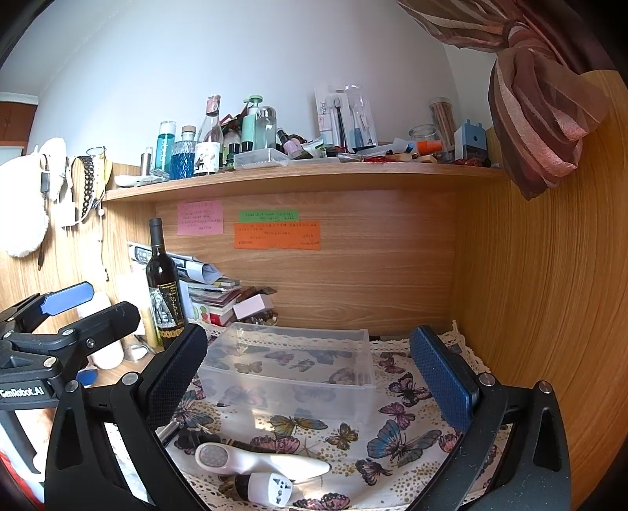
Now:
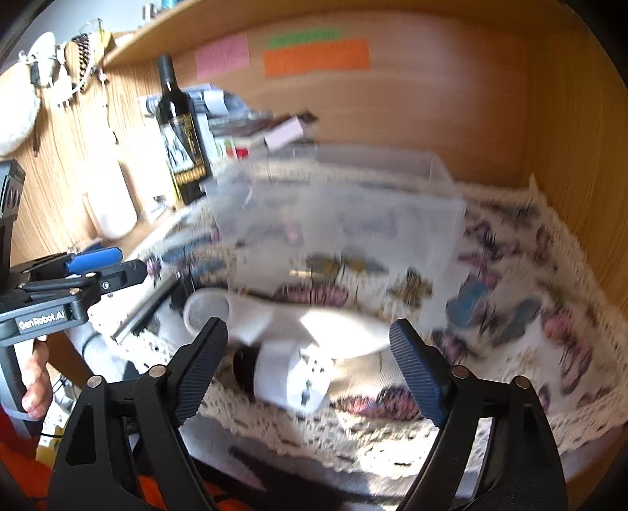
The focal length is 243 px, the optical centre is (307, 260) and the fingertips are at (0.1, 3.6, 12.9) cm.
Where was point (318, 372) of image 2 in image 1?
[284, 487]
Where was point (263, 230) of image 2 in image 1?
[237, 394]
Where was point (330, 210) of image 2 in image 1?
[285, 381]
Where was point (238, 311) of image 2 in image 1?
[234, 457]
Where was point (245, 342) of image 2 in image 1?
[240, 473]
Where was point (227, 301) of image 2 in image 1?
[225, 450]
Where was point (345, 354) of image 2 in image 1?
[299, 478]
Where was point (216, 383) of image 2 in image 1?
[221, 495]
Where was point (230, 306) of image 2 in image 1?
[229, 454]
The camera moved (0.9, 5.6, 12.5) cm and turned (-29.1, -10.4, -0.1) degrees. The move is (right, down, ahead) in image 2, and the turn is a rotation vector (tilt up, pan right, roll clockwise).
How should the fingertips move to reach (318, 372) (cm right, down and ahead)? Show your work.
In image 1: (284, 487)
Lens distortion: too large to triangulate
Depth ≈ 12.7 cm
Right of the camera ≈ 0.6 cm
Down from the camera ≈ 6.3 cm
From the fingertips = (right, down, depth) − fingertips = (0.6, 6.3, 12.7) − (0.1, 3.6, 12.9) = (0.5, 2.7, -0.2) cm
Would the fingertips close on that exact spot? no
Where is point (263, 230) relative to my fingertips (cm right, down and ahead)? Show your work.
In image 1: (237, 394)
Lens distortion: too large to triangulate
Depth ≈ 25.4 cm
Right of the camera = (x − centre x) × depth / focal length = (263 − 307) × 25.4 / 243 = -4.6 cm
Down from the camera = (y − centre y) × depth / focal length = (230 − 260) × 25.4 / 243 = -3.1 cm
From the fingertips = (right, down, depth) − fingertips = (-4.6, -3.1, 25.4) − (0.1, 3.6, 12.9) = (-4.7, -6.7, 12.5) cm
Would the fingertips close on that exact spot? no
